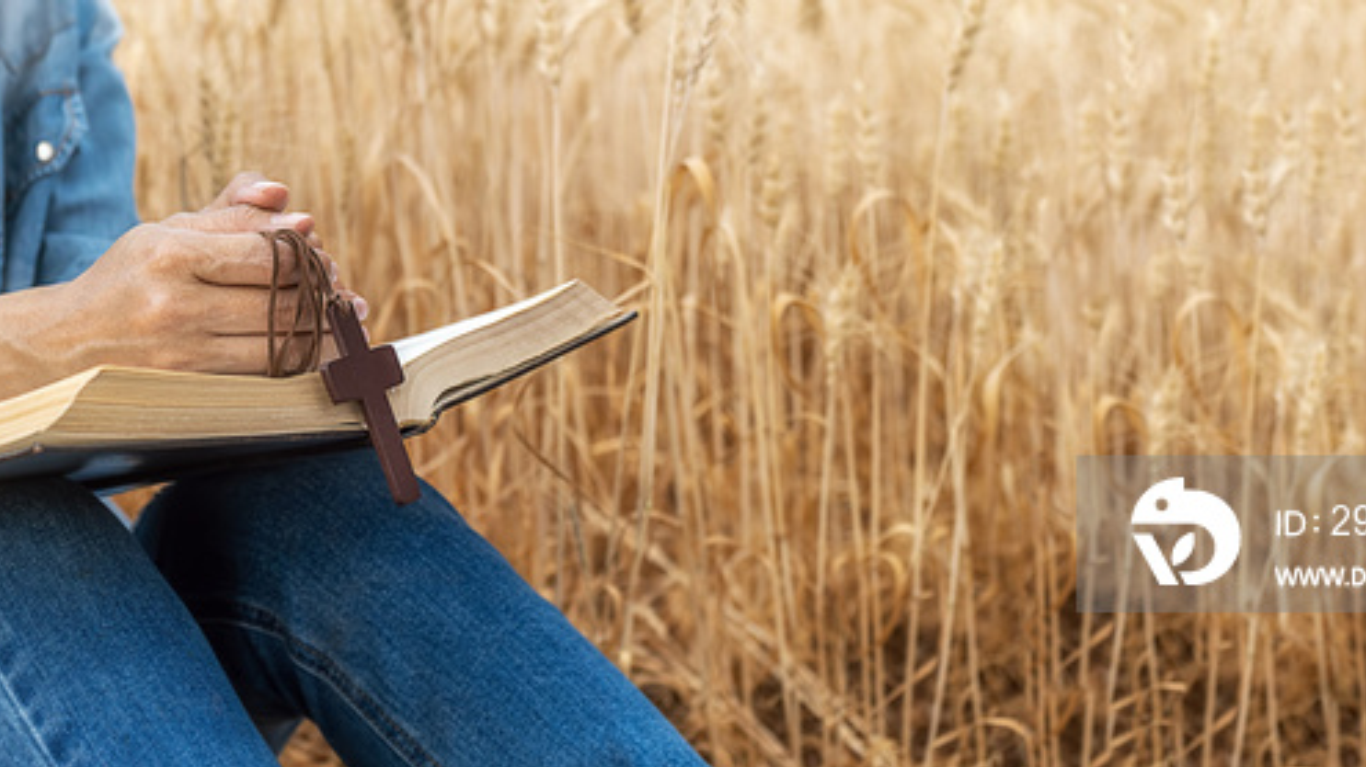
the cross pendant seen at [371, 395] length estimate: 8.0 cm
